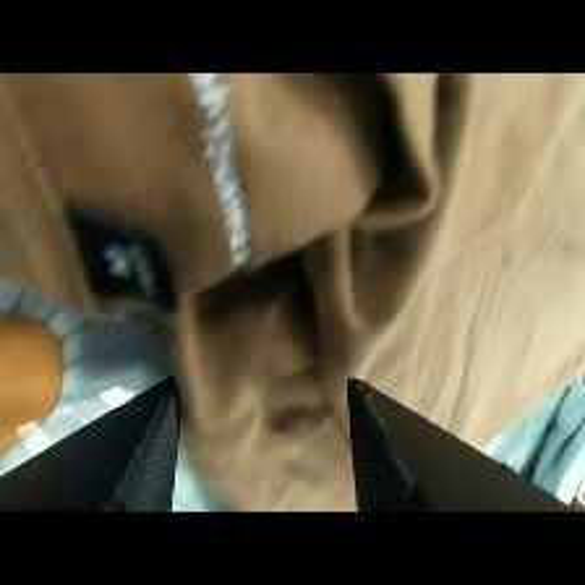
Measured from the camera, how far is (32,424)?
0.470 ft

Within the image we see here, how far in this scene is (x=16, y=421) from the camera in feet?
0.457

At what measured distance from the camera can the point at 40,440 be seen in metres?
0.147

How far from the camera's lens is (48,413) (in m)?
0.145

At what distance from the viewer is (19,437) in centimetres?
14.2
